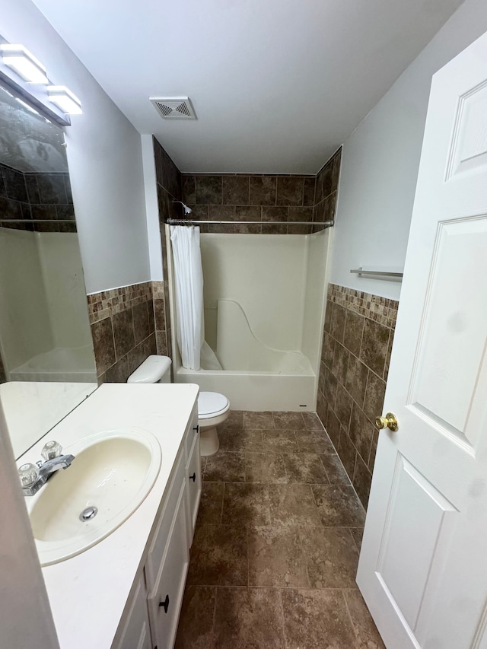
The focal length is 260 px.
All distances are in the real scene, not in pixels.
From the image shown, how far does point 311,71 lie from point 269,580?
2436 mm

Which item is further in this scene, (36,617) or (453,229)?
(453,229)

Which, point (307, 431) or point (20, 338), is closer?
point (20, 338)

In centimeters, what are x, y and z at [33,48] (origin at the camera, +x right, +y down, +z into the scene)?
(-78, -102, 98)

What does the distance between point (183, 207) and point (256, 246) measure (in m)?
0.86

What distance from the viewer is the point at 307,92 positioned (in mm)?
1417

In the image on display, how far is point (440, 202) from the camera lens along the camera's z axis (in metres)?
0.74

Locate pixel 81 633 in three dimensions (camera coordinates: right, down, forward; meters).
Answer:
(-0.31, 0.59, 0.50)

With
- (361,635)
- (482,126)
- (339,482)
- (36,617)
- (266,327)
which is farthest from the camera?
(266,327)

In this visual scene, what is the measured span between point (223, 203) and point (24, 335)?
90.1 inches

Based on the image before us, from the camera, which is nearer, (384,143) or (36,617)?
(36,617)

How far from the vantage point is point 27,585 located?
30 centimetres

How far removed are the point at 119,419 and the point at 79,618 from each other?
678 mm

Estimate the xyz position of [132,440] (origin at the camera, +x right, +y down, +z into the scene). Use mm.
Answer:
(-432, 451, 1025)

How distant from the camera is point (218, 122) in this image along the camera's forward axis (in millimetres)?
1723

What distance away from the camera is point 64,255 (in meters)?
1.16

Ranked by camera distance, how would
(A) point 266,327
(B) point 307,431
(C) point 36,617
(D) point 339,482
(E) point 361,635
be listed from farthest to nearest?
(A) point 266,327 > (B) point 307,431 > (D) point 339,482 > (E) point 361,635 > (C) point 36,617

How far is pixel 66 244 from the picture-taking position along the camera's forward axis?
3.83ft

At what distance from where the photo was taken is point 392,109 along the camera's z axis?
1.39 m

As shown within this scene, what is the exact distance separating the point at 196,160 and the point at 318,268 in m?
1.49

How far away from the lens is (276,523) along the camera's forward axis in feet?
5.00

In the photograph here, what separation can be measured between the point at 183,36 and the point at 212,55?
0.14m

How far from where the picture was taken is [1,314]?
87 centimetres
